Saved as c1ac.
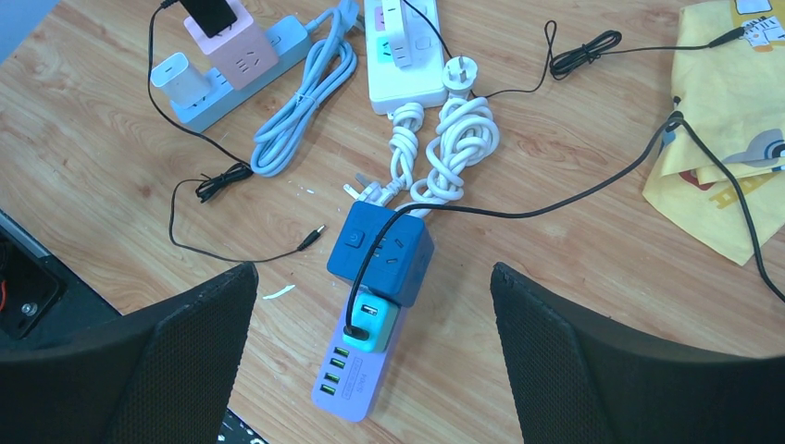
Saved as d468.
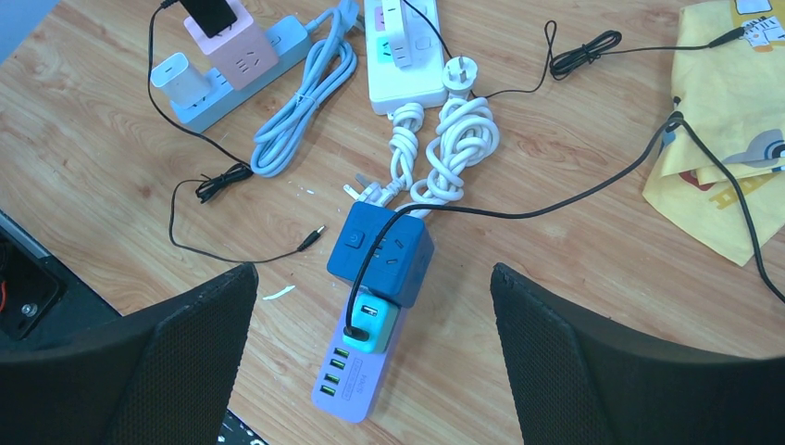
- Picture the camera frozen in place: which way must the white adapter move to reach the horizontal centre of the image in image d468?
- right
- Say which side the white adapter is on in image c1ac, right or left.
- left
